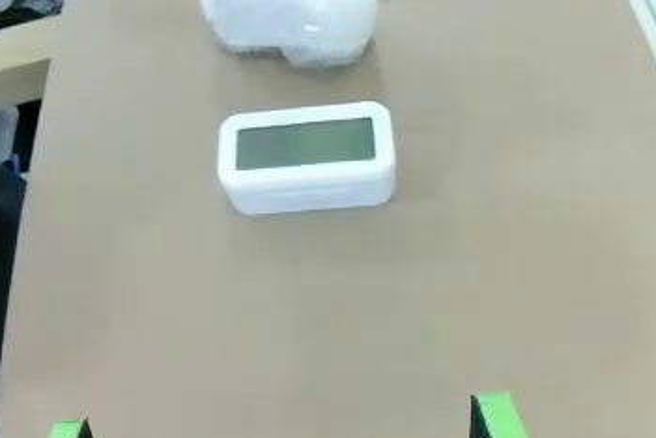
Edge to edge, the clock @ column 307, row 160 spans 8.2 centimeters.
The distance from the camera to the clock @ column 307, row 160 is 51.5 centimeters.
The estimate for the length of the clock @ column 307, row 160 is 13.3 centimeters.
